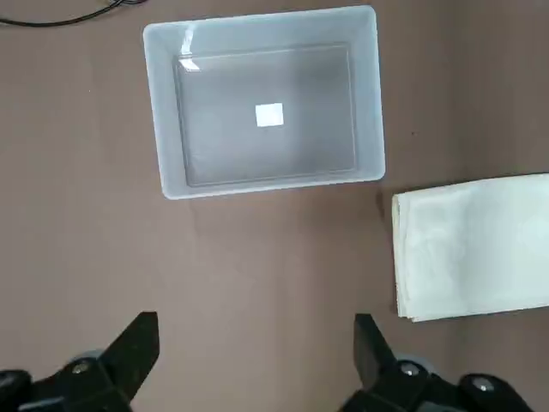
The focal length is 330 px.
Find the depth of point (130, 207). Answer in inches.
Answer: Roughly 22.8 inches.
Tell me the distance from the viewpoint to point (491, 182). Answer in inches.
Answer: Roughly 22.7 inches.
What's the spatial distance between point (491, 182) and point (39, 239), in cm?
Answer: Roughly 79.6 centimetres.
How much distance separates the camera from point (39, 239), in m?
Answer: Roughly 0.580 metres.
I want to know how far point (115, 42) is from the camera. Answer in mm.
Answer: Roughly 550 millimetres.
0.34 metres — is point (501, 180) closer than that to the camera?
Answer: No.
